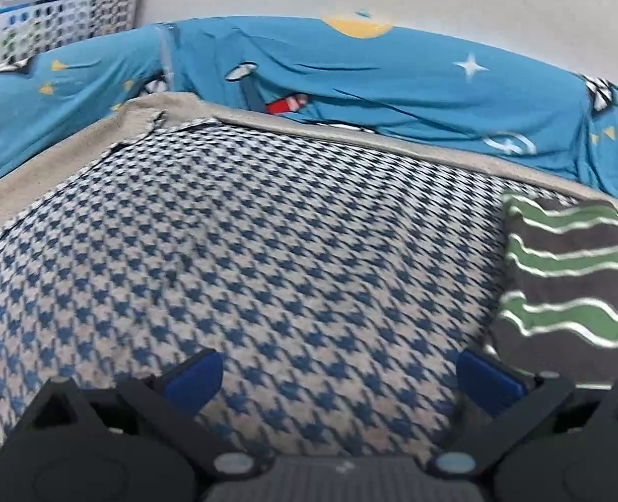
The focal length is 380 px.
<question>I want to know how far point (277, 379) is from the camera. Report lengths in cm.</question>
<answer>Somewhere near 22.1 cm.</answer>
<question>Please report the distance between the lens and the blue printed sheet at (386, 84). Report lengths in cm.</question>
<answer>Close to 49.7 cm.</answer>
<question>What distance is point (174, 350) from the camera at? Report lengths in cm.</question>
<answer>23.2 cm or so.</answer>
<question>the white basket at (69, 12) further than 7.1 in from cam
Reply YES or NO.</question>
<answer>YES</answer>
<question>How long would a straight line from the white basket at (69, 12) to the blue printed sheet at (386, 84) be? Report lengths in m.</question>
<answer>~0.538 m</answer>
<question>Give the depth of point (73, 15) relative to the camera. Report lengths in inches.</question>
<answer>Close to 17.6 in.</answer>
